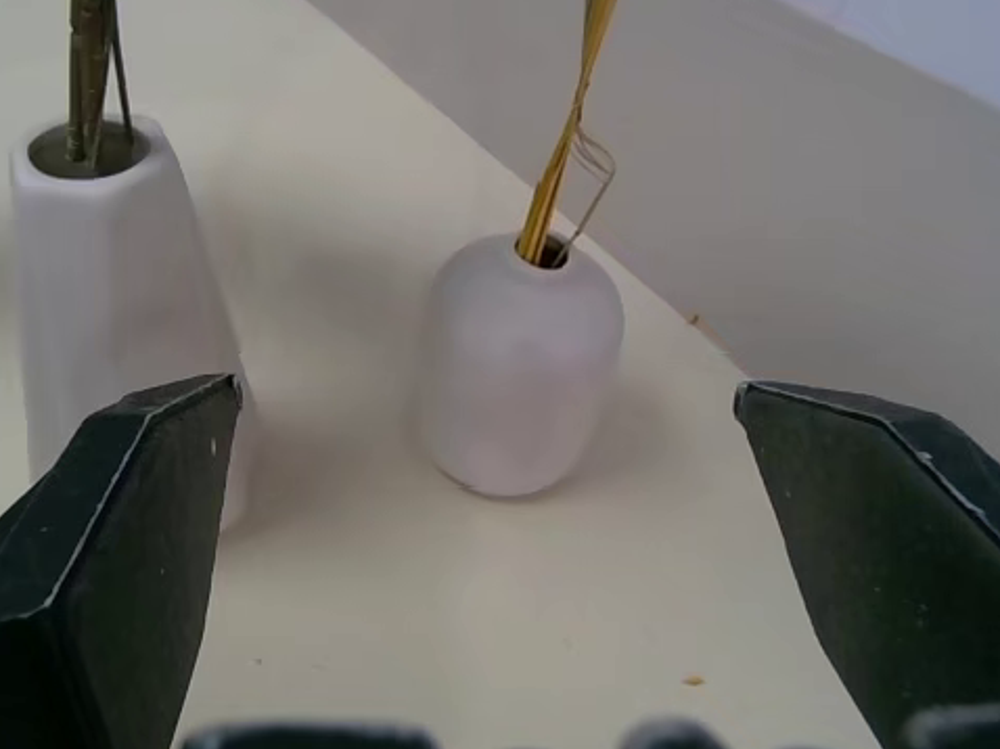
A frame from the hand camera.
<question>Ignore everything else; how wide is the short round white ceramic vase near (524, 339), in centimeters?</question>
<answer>6.6 cm</answer>
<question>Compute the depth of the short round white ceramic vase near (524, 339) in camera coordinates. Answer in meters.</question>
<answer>0.271 m</answer>
